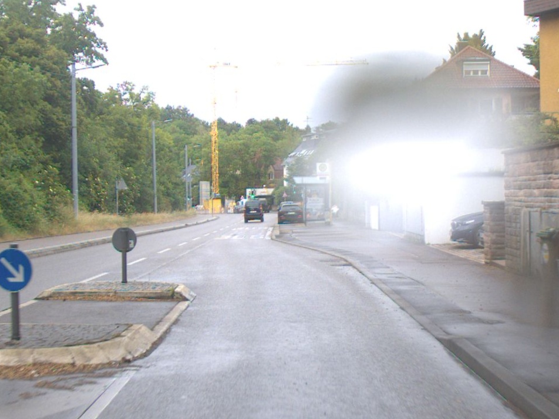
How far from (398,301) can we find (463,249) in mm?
12810

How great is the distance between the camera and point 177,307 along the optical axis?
13.5 m

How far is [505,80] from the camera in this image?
65.9 meters

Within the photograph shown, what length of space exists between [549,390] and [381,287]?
9.97 meters

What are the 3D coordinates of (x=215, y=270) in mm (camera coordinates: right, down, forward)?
(-1456, 1317, 21695)

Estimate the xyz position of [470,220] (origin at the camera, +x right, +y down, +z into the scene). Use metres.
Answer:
(5.69, 0.32, 28.05)

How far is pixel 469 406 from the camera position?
7.16 metres

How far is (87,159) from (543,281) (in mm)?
48970

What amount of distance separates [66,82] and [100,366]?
56.1 m

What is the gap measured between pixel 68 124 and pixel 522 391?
184ft

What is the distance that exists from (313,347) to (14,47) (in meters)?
54.6

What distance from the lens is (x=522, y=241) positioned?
18505 mm

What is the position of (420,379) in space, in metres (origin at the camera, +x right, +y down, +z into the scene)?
(1.23, 1.41, 8.24)

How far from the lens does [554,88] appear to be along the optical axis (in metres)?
44.2

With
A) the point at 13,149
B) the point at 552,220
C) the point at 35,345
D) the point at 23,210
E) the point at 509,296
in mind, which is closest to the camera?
the point at 35,345

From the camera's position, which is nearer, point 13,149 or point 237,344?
point 237,344

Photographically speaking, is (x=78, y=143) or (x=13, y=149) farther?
(x=78, y=143)

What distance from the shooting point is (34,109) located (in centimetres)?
5438

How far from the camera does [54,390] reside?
7637 mm

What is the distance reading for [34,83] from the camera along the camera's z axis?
53.6m

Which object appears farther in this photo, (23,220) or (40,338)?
(23,220)

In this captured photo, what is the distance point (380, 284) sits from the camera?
57.7ft

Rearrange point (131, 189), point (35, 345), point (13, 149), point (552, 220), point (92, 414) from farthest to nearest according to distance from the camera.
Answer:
point (131, 189)
point (13, 149)
point (552, 220)
point (35, 345)
point (92, 414)
